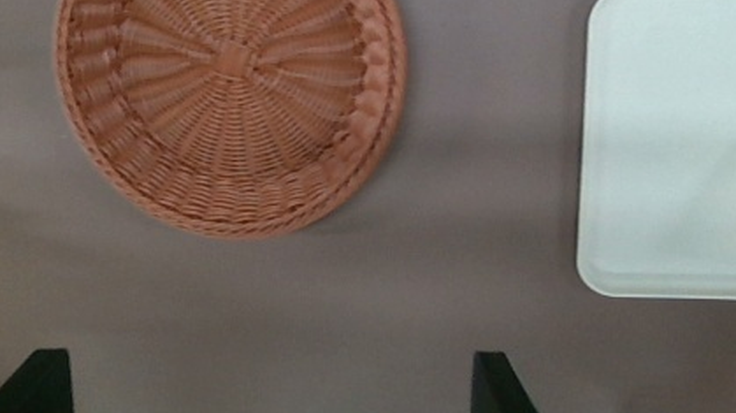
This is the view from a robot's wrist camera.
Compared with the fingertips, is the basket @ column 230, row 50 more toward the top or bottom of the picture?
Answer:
The basket @ column 230, row 50 is closer to the top edge than the fingertips.
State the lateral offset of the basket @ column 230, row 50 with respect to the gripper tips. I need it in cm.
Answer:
Best guess: 6.8 centimeters left.
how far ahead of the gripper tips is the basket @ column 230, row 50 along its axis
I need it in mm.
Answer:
Looks like 435 millimeters.
